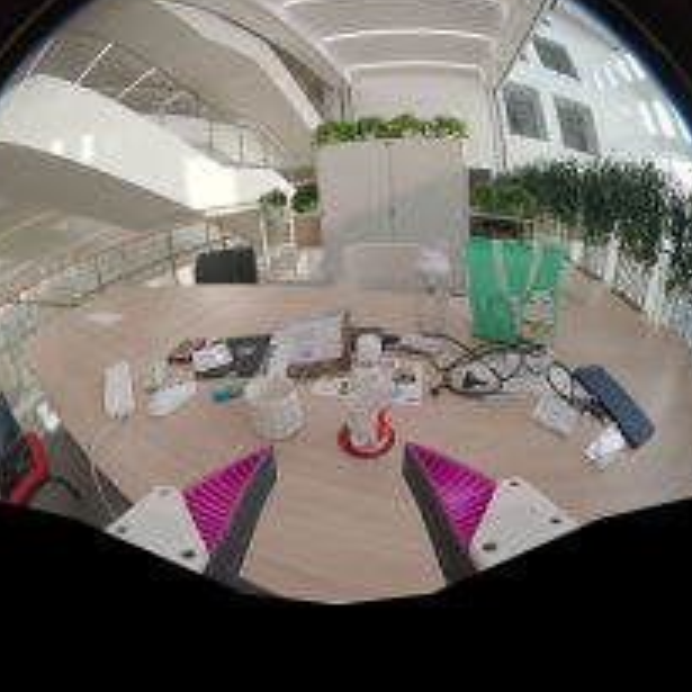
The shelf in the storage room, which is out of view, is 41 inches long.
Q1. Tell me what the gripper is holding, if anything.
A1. Nothing; it's open and empty.

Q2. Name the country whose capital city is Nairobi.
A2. Nairobi is the capital of Kenya.

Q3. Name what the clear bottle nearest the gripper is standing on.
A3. A round red coaster.

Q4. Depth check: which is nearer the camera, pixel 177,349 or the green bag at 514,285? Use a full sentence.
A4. Weighing pixel 177,349 against the green bag at 514,285 for camera distance, the nearer is the green bag at 514,285.

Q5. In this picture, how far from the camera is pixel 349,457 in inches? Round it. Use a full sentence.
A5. The distance from the camera to pixel 349,457 comes out to 16 inches.

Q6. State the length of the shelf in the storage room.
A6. 41 inches

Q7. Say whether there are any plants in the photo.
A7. Yes, there are green plants in the background.

